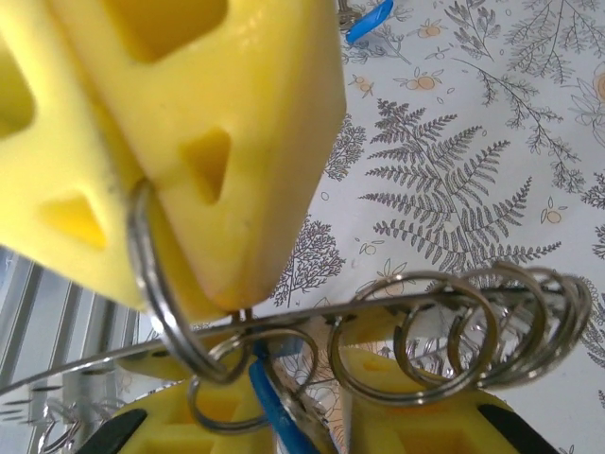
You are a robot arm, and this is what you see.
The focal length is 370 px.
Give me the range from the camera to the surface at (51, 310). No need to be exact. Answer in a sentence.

The surface at (51, 310) lies at roughly 22 cm from the camera.

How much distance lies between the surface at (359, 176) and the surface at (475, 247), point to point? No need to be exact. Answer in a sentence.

The estimated distance from the surface at (475, 247) to the surface at (359, 176) is 8 cm.

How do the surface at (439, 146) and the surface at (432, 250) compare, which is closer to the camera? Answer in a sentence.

Of the surface at (432, 250) and the surface at (439, 146), the one nearer the lens is the surface at (432, 250).

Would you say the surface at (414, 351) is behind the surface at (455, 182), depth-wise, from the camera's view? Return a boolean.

False

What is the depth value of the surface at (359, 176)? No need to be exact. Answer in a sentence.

From the lens, the surface at (359, 176) is about 23 cm away.

